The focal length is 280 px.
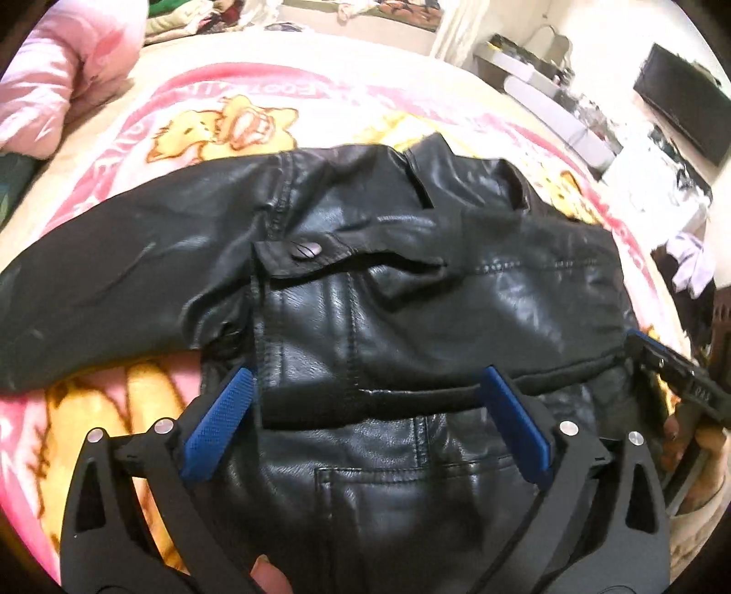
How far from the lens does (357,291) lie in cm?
14.4

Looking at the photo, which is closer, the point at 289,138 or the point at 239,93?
the point at 289,138

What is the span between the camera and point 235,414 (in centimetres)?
9.3

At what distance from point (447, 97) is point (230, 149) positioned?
543 mm

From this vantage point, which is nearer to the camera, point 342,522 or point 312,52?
point 342,522

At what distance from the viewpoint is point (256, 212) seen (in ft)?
0.56

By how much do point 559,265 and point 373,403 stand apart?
229 mm

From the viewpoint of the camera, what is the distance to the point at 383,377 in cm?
13.1

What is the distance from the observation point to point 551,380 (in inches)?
6.59

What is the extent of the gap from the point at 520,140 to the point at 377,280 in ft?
1.98

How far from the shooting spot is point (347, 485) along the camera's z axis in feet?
0.36

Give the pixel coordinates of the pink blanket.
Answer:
(151,119)

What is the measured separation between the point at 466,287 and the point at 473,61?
299.8 centimetres

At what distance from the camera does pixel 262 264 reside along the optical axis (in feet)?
0.45

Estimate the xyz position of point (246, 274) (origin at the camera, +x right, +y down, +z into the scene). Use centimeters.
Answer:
(-6.8, -0.9, 15.0)

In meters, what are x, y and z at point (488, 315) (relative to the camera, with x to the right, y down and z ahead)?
(0.087, 0.017, 0.185)

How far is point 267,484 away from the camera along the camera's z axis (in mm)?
102

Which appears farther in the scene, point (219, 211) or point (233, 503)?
point (219, 211)
